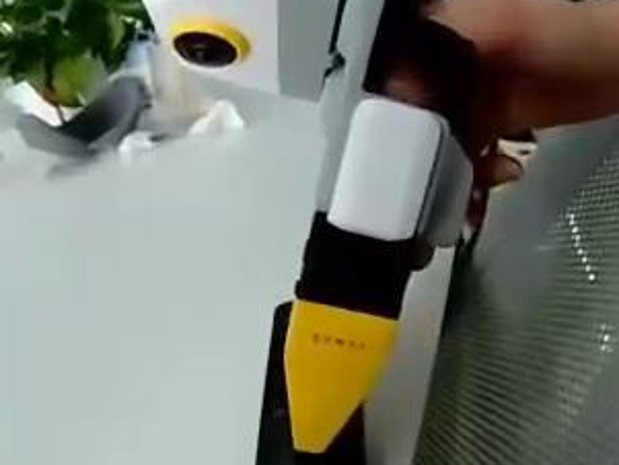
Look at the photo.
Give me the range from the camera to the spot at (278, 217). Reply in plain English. That's 30.6 centimeters.
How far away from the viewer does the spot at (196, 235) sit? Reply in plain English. 29.0 centimeters from the camera.
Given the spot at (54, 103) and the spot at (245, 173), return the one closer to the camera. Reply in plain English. The spot at (245, 173) sits closer.
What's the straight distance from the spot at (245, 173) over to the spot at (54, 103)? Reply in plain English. About 35.4 centimeters apart.
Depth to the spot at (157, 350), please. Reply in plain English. About 19.1 centimeters from the camera.
